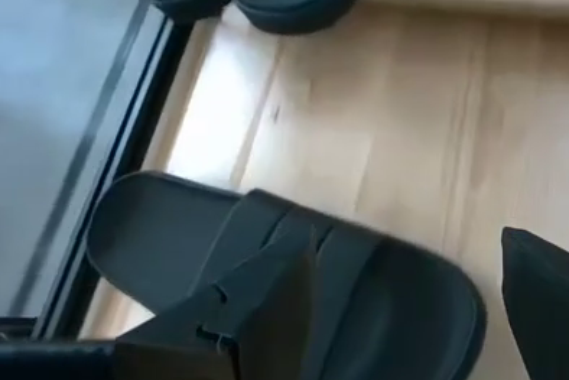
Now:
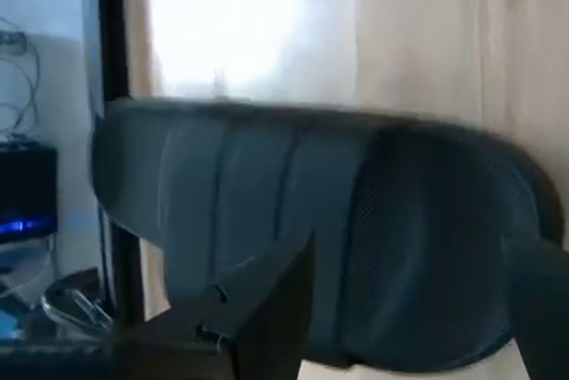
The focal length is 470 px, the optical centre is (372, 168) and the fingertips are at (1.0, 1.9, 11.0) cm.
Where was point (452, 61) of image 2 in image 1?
[428, 208]
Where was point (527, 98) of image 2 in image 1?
[472, 244]
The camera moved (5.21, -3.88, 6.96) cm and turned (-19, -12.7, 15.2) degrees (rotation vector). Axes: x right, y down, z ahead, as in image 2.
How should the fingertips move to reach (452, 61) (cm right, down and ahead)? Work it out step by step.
In image 1: (428, 208)
Lens distortion: small
With the camera's turn undone = (428, 208) rotated by (19, 12.7, -15.2) degrees = (530, 16)
Disparity in x = 530 − 452 = 78 px
Pixels from centre = 530 − 372 = 158 px
Depth = (focal length × move right − pixels from centre × move ahead) / disparity = (470 × 5.21 − 158 × 6.96) / 78 = (2448.7 − 1099.68) / 78 = 1349.02 / 78 = 17.3 cm
Right of the camera = (x − centre x) × depth / focal length = (452 − 372) × 17.3 / 470 = 2.9 cm
Down from the camera = (y − centre y) × depth / focal length = (61 − 168) × 17.3 / 470 = -3.9 cm
From the fingertips = (right, down, depth) − fingertips = (2.9, -3.9, 17.3) − (1.0, 1.9, 11.0) = (1.9, -5.8, 6.3) cm
Would closing now pinch that exact spot? no
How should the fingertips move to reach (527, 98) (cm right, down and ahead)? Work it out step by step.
In image 1: (472, 244)
Lens distortion: small
With the camera's turn undone = (472, 244) rotated by (19, 12.7, -15.2) degrees = (587, 41)
Disparity in x = 587 − 527 = 60 px
Pixels from centre = 587 − 372 = 215 px
Depth = (focal length × move right − pixels from centre × move ahead) / disparity = (470 × 5.21 − 215 × 6.96) / 60 = (2448.7 − 1496.4) / 60 = 952.3 / 60 = 15.9 cm
Right of the camera = (x − centre x) × depth / focal length = (527 − 372) × 15.9 / 470 = 5.2 cm
Down from the camera = (y − centre y) × depth / focal length = (98 − 168) × 15.9 / 470 = -2.4 cm
From the fingertips = (right, down, depth) − fingertips = (5.2, -2.4, 15.9) − (1.0, 1.9, 11.0) = (4.2, -4.3, 4.9) cm
Would closing now pinch that exact spot? no
